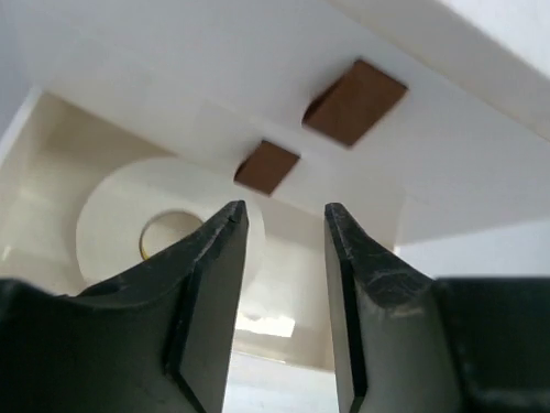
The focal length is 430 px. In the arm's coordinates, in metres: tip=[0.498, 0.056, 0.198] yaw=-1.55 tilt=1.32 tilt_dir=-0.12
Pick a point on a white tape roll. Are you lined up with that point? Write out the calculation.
White tape roll: pixel (122, 214)
Spot straight below the gripper: (171, 275)
Offset right in the image: about -0.038 m
Offset up in the image: about 0.037 m
Image right, in the arm's axes = (cos(yaw), sin(yaw)) = (cos(-1.55), sin(-1.55)) = (0.021, -1.000)
Image up, in the arm's axes = (-sin(yaw), cos(yaw)) = (1.000, 0.021)
Move = offset right * image right + offset up * image up = -0.038 * (0.021, -1.000) + 0.037 * (1.000, 0.021) = (0.036, 0.039) m
Target = tip + move = (0.498, 0.056) + (0.036, 0.039) = (0.534, 0.095) m
Length of the move = sqrt(0.036^2 + 0.039^2) = 0.053 m
Lined up (within 0.02 m)? 0.053 >= 0.02, so no
